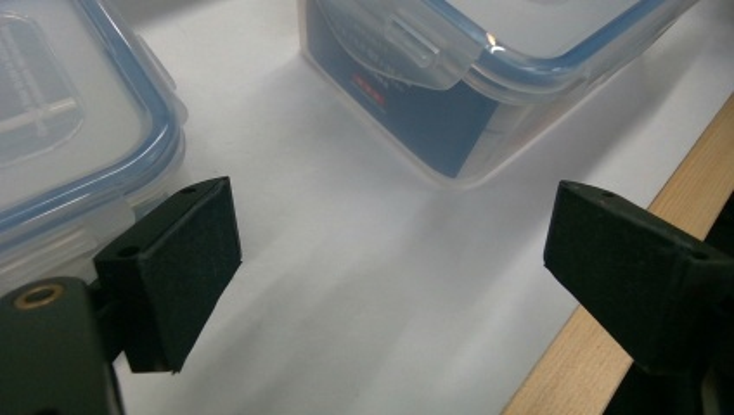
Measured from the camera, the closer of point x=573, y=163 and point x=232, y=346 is point x=232, y=346.
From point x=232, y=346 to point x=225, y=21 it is 6 inches.
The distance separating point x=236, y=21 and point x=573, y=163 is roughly 7 inches.
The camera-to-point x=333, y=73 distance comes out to 7 inches.
